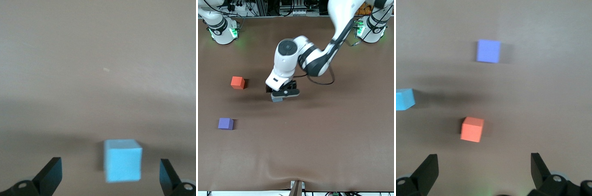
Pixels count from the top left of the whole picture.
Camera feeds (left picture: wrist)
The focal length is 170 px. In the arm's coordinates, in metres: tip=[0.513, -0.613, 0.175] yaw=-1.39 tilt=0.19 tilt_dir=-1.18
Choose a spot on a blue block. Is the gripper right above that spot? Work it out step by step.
Blue block: pixel (122, 160)
Where the gripper would land: (100, 132)
Offset right in the image ≈ 0.033 m
Offset up in the image ≈ -0.038 m
Image right, in the arm's axes = (cos(yaw), sin(yaw)) = (cos(-1.39), sin(-1.39)) = (0.180, -0.984)
Image up, in the arm's axes = (-sin(yaw), cos(yaw)) = (0.984, 0.180)
Move = offset right × image right + offset up × image up = 0.033 × (0.180, -0.984) + (-0.038) × (0.984, 0.180) = (-0.031, -0.039) m
Goal = tip + move = (0.513, -0.613) + (-0.031, -0.039) = (0.482, -0.652) m
Distance to move = √((-0.031)² + (-0.039)²) = 0.050 m
Lined up (within 0.02 m)? 0.050 ≥ 0.02, so no
